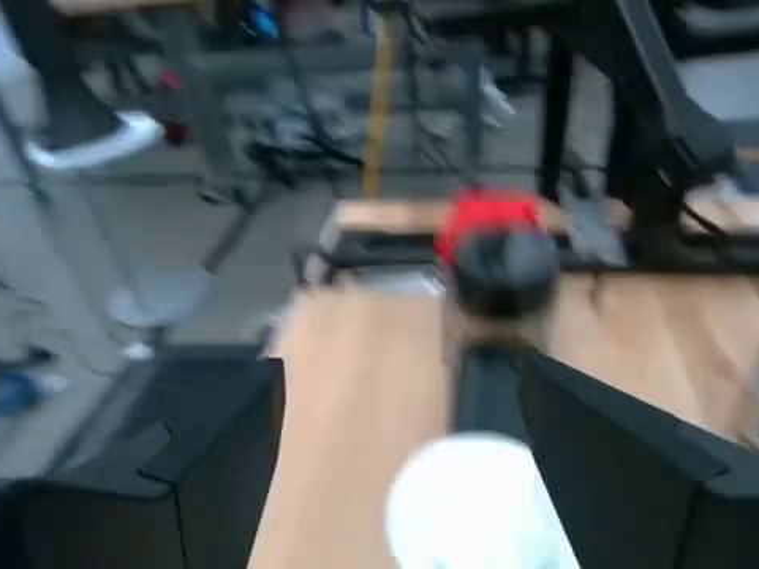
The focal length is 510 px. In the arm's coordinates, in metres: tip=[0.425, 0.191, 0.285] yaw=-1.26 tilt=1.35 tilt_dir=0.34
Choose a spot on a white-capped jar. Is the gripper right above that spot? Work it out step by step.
White-capped jar: pixel (468, 498)
Where the gripper would land: (421, 478)
Offset right in the picture: about 0.011 m
Offset up in the picture: about -0.007 m
Picture right, in the arm's axes = (cos(yaw), sin(yaw)) = (cos(-1.26), sin(-1.26)) = (0.306, -0.952)
Picture up, in the arm's axes = (-sin(yaw), cos(yaw)) = (0.952, 0.306)
Move = offset right * picture right + offset up * picture up = 0.011 * (0.306, -0.952) + (-0.007) * (0.952, 0.306) = (-0.003, -0.013) m
Target = tip + move = (0.425, 0.191) + (-0.003, -0.013) = (0.422, 0.178) m
Length of the move = sqrt((-0.003)^2 + (-0.013)^2) = 0.013 m
Lined up (within 0.02 m)? 0.013 < 0.02, so yes
